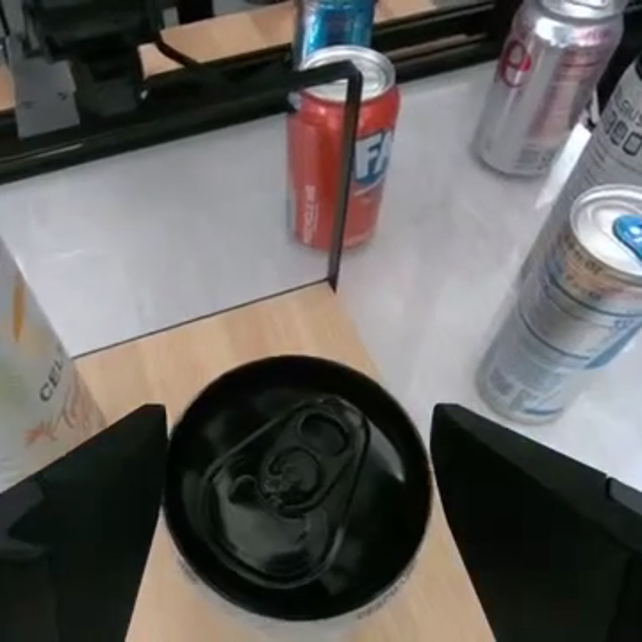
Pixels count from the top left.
Quick check: width of the black-topped can @ 298,475? (Unit: cm) Use a full sentence.
Answer: The black-topped can @ 298,475 is approximately 5.4cm in width.
Is the black-topped can @ 298,475 or is the red can @ 318,118 the farther one from the camera? Use a full sentence.
Answer: Seen from the camera, of the black-topped can @ 298,475 and the red can @ 318,118 the further one is the red can.
If I'm looking through this camera, how far away is the silver can @ 564,38? (Unit: cm) Use a full sentence.
Answer: From the viewpoint of this photo, the silver can @ 564,38 is 35.7cm away.
